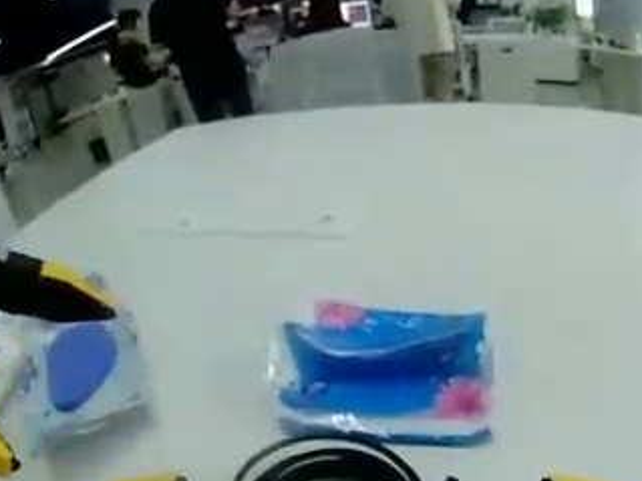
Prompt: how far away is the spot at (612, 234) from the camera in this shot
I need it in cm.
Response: The spot at (612, 234) sits about 34.8 cm away.

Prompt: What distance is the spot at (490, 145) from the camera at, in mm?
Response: Approximately 606 mm.

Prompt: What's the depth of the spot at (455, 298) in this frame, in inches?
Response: Roughly 12.3 in.

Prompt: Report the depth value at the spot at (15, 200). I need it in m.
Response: Somewhere near 3.930 m.

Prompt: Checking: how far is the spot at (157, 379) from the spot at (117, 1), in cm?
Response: roughly 580.0 cm

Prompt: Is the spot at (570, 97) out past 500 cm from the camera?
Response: nope

